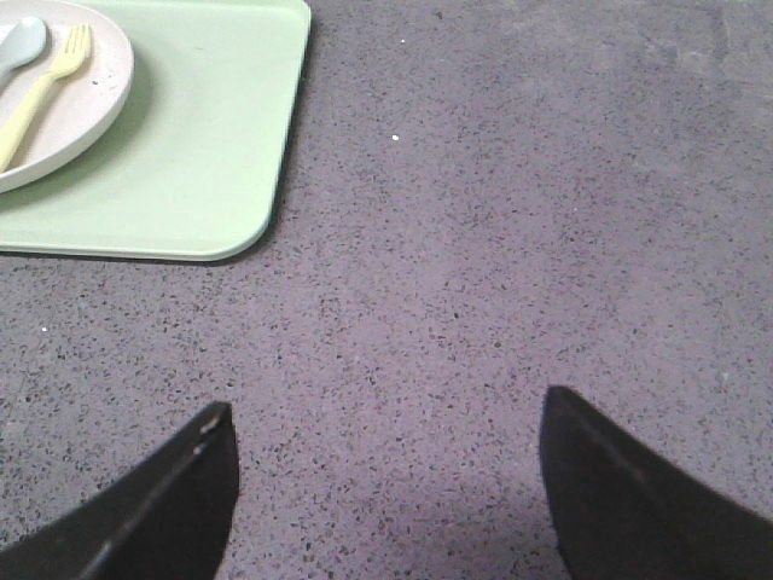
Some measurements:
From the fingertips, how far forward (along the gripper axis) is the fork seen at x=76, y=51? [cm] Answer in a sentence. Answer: In the pointing direction, the distance still to close between the jaws and the fork seen at x=76, y=51 is 37 centimeters.
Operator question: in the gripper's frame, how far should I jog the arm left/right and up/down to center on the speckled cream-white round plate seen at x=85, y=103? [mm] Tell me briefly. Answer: Move 210 millimeters to the left and 37 millimeters up.
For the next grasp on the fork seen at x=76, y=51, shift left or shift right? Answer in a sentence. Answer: In this image, the fork seen at x=76, y=51 sits on the gripper's left.
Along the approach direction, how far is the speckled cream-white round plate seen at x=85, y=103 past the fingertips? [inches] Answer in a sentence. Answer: The forward offset of the speckled cream-white round plate seen at x=85, y=103 from the gripper's fingertips along the tool axis is 13 inches.
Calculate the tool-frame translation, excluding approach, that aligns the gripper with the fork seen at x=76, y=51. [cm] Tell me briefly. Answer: It's 23 centimeters to the left and 7 centimeters up.
